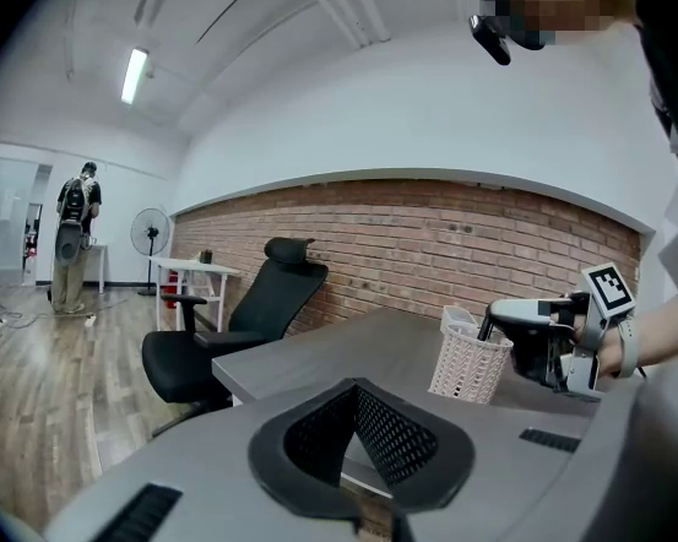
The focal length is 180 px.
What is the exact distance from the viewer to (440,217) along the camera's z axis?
0.833 m

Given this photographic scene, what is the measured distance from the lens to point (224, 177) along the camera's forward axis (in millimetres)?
1689

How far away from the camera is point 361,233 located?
1042 millimetres

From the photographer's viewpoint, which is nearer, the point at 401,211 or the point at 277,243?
the point at 401,211

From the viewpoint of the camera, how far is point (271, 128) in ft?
4.521

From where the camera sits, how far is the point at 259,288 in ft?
3.584

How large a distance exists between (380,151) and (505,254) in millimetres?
801

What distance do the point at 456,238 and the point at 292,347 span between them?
85.8 centimetres

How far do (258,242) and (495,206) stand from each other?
64.28 inches

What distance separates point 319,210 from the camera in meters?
1.200

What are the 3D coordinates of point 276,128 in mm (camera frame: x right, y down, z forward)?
(-541, -1212, 1341)

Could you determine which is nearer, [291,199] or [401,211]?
[401,211]

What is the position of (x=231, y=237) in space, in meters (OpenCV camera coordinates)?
(-1.082, -0.347, 1.732)

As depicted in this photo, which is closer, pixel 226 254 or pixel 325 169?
pixel 325 169

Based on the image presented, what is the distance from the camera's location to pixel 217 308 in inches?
71.08

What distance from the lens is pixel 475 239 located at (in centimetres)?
74.6

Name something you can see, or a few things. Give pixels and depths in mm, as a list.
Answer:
- holder (467, 364): 165 mm

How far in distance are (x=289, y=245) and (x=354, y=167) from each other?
55.7 cm
